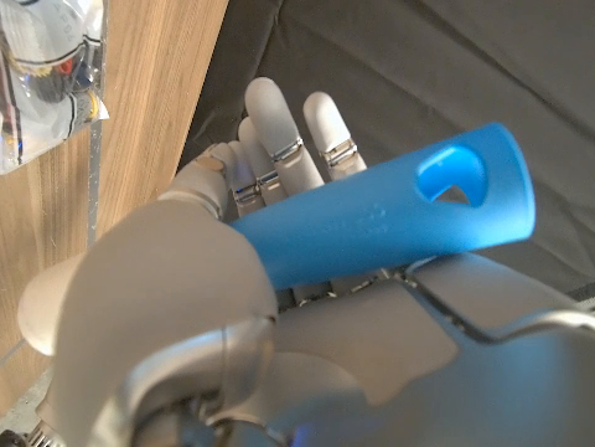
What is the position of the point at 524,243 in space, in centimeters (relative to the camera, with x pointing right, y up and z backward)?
(42.8, -3.6, -55.4)

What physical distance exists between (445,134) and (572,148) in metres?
0.17

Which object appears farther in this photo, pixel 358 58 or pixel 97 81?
pixel 358 58

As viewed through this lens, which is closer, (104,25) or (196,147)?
(104,25)

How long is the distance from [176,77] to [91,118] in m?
0.20

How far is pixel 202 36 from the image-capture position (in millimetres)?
418

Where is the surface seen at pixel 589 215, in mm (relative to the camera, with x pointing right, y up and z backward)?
(484, 12, -496)

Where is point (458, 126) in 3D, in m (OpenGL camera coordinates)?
(0.254, 0.143, -0.464)

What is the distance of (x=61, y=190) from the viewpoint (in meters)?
0.31

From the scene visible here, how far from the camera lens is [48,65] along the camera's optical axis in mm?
173

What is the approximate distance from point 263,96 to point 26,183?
0.29 metres

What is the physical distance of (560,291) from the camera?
1.963 feet

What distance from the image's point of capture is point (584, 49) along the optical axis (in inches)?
14.99

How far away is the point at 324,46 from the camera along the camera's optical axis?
443 millimetres

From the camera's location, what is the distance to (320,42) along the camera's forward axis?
1.447 ft

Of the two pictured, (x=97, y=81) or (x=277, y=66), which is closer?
(x=97, y=81)

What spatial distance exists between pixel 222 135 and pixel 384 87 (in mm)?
323

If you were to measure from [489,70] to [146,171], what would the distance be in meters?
0.57

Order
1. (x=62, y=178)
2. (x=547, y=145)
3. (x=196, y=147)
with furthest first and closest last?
(x=196, y=147) → (x=547, y=145) → (x=62, y=178)

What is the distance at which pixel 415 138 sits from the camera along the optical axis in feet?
1.60

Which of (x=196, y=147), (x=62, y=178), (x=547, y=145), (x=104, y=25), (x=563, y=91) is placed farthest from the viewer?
(x=196, y=147)

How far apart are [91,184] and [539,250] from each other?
769mm

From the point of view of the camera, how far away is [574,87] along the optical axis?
40.4cm
